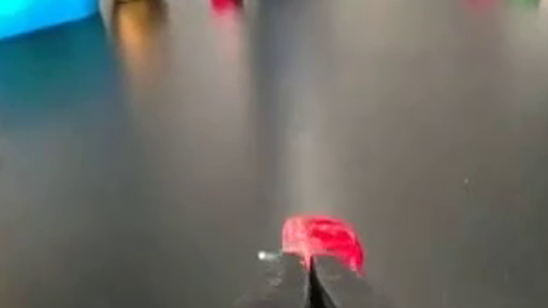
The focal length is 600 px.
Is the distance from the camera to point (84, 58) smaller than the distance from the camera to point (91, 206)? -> no
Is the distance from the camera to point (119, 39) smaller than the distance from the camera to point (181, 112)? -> no
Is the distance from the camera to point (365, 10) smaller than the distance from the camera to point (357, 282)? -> no
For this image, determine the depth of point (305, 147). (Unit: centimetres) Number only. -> 31.8
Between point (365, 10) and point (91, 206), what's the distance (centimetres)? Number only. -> 25.5
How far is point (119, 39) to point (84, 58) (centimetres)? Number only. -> 3.1
